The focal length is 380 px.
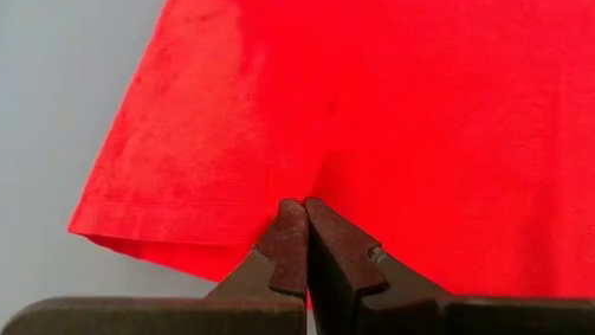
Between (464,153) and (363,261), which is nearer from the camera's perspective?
(363,261)

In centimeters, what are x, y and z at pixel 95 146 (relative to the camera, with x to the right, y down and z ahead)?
(-12.4, -1.3, 22.5)

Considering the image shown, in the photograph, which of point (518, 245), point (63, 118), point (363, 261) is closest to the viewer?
point (363, 261)

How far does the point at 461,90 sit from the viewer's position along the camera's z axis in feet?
0.595

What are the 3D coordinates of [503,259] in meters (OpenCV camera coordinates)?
(0.081, 0.037, 0.159)

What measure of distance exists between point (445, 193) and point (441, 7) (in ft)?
0.312

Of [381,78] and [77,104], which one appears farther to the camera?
[77,104]

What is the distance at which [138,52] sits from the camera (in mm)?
242

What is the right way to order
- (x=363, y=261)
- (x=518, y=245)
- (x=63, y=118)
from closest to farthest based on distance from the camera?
(x=363, y=261), (x=518, y=245), (x=63, y=118)

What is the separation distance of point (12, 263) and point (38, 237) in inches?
0.81

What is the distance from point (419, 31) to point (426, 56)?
14 mm

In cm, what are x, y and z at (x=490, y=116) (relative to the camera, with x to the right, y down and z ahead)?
(8.5, -2.3, 17.6)

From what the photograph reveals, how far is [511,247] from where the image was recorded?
6.28 inches

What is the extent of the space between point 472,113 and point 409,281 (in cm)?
13.5

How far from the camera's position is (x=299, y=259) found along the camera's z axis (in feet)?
0.234

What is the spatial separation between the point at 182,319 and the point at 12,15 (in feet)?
1.143

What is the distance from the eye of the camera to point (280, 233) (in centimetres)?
8.3

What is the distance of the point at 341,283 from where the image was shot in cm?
7.1

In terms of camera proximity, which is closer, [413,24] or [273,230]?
[273,230]

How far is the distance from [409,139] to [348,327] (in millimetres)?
123

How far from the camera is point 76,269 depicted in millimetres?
201

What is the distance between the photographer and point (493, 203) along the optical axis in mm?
165

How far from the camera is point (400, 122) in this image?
0.591 ft
